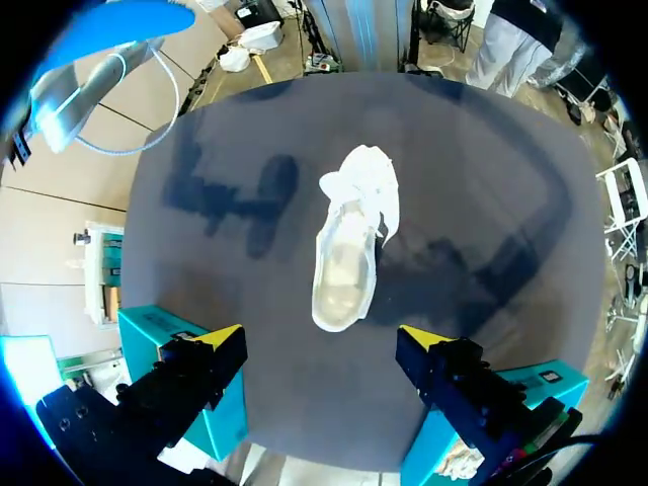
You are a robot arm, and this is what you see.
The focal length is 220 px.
How far does point (486, 291) lie from the point of view of this shot? Roughly is fine. Reply in plain English.
Answer:
Looks like 29 cm.
What's the depth of point (488, 155) in this frame? Roughly is fine. Reply in plain English.
Answer:
The depth is 30 cm.
how far behind point (315, 67), depth-wise, is point (172, 111)? Roughly is fine. Reply in plain English.
Answer:
Estimated 64 cm.
how far away is point (470, 244) from the camera in this shot
Roughly is fine. Reply in plain English.
Answer:
It's 31 cm away.
What's the camera depth reading for point (399, 113)? Roughly is fine. Reply in plain English.
Answer:
Maybe 35 cm.
I'd like to know the distance between point (472, 113) and point (486, 291). Roughly is fine. Reply in plain English.
Answer:
Best guess: 37 cm.
At what distance from the camera does point (472, 113) appear? Roughly is fine. Reply in plain English.
Answer:
31 cm or so.
